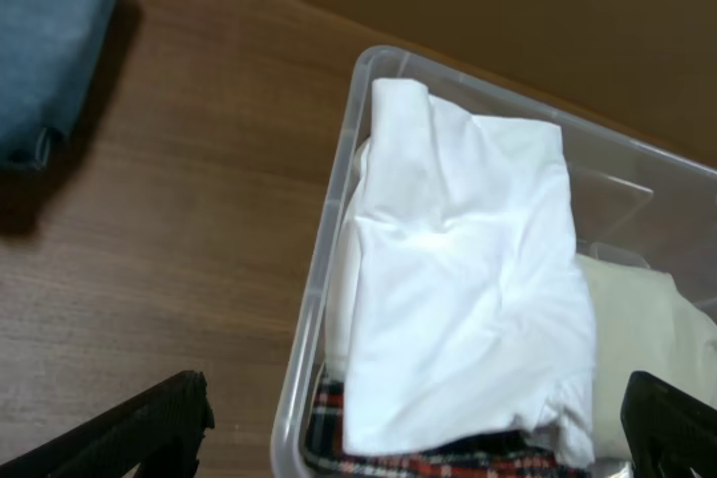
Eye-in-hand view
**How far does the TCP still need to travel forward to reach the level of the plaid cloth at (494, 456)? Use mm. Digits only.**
87

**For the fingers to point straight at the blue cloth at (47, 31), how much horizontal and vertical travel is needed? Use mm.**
267 left, 72 up

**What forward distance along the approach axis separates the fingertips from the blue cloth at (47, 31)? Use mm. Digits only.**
271

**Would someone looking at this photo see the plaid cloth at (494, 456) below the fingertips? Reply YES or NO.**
YES.

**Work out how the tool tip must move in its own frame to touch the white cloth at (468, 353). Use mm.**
26 right, 77 down, 102 forward

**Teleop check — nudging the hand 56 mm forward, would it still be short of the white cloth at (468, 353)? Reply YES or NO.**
YES.

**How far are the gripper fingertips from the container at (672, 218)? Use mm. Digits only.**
409

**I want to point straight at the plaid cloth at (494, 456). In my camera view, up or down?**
down

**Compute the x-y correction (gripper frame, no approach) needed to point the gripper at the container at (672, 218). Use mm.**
247 right, 92 down

